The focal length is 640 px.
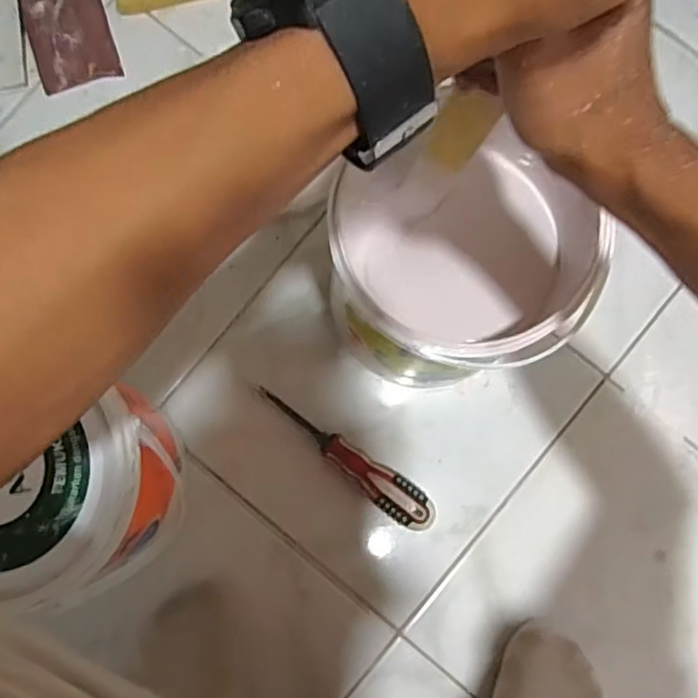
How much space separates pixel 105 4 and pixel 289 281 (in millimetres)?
338

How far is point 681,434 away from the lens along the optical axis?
60.9 centimetres

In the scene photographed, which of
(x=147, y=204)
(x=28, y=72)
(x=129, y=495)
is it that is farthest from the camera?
(x=28, y=72)

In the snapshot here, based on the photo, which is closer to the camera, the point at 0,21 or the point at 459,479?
the point at 459,479

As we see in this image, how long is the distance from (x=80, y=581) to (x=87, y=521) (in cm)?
3.8

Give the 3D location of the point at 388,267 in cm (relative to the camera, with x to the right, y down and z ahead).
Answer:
(3.0, -6.3, 54.0)

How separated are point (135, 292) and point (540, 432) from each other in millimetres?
488

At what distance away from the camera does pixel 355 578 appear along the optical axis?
1.844 feet

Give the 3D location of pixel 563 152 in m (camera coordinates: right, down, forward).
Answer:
(0.085, -0.077, 0.277)

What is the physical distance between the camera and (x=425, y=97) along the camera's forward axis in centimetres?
20.4

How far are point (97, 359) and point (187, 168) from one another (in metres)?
0.059

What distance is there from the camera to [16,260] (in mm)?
155

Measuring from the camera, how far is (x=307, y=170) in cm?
20.0

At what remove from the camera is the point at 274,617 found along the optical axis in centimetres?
54.6

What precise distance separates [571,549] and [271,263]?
1.260 ft

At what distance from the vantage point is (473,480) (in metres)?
0.588

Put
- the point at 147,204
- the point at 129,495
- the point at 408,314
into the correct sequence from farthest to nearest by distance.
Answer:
the point at 408,314 → the point at 129,495 → the point at 147,204

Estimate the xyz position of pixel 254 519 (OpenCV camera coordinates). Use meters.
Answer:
(-0.088, 0.158, 0.566)

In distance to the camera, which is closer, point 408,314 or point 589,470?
point 408,314

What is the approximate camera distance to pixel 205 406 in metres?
0.587

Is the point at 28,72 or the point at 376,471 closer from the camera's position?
the point at 376,471

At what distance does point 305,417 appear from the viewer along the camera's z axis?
22.74 inches

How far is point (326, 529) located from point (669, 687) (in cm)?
33.3
